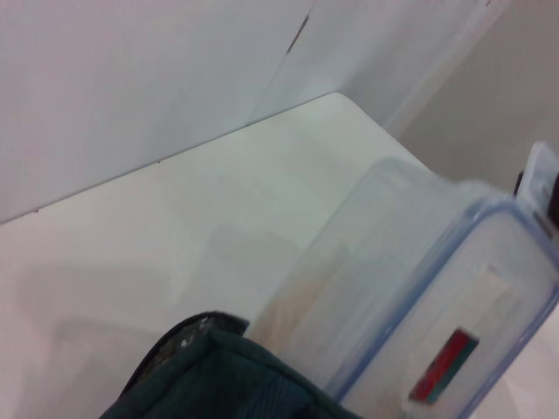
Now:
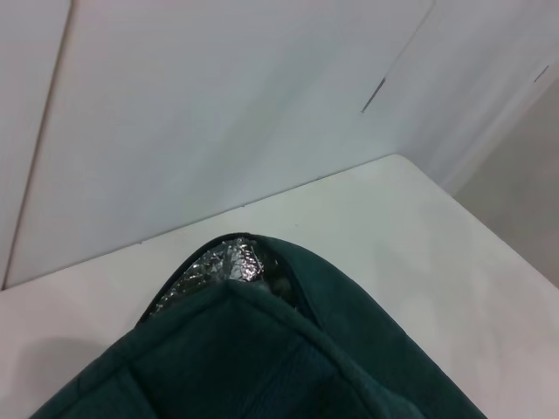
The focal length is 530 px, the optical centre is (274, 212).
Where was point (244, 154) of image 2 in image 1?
[148, 108]
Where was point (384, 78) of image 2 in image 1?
[308, 16]
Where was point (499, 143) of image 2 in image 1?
[453, 70]
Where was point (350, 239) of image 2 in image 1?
[280, 190]
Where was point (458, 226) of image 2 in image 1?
[396, 167]
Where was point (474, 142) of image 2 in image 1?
[425, 72]
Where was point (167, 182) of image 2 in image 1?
[54, 146]
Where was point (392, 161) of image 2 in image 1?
[331, 101]
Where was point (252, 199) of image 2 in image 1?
[171, 153]
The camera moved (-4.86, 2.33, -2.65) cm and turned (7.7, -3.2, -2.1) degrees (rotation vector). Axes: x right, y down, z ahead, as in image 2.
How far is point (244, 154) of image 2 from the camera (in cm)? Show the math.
Match in image 1: (148, 108)
Lens distortion: small
Without the rotation = (148, 108) rotated by (-7.7, 3.2, 2.1) degrees = (183, 177)
Shift in x = 183 - 244 = -61 px
Pixels from centre = 183 - 274 = -91 px
Depth = (focal length × move right - pixels from centre × move ahead) / shift = (530 × (-4.86) - (-91) × (-2.65)) / (-61) = (-2575.8 - 241.15) / (-61) = -2816.95 / (-61) = 46.2 cm
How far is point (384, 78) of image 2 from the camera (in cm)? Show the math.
Match in image 1: (308, 16)
Lens distortion: small
Without the rotation = (308, 16) rotated by (-7.7, 3.2, 2.1) degrees = (342, 95)
Shift in x = 342 - 384 = -42 px
Pixels from centre = 342 - 274 = 68 px
Depth = (focal length × move right - pixels from centre × move ahead) / shift = (530 × (-4.86) - 68 × (-2.65)) / (-42) = (-2575.8 - (-180.2)) / (-42) = -2395.6 / (-42) = 57.0 cm
